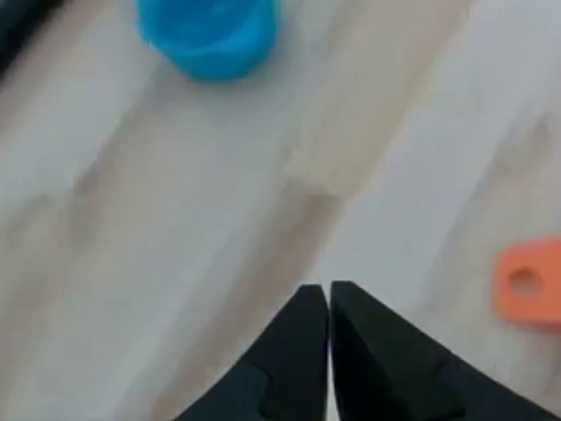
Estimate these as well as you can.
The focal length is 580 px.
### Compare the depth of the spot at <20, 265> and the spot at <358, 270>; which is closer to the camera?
the spot at <358, 270>

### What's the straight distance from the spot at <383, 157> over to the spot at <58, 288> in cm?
about 16.4 centimetres

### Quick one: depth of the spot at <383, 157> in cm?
about 25.6 centimetres

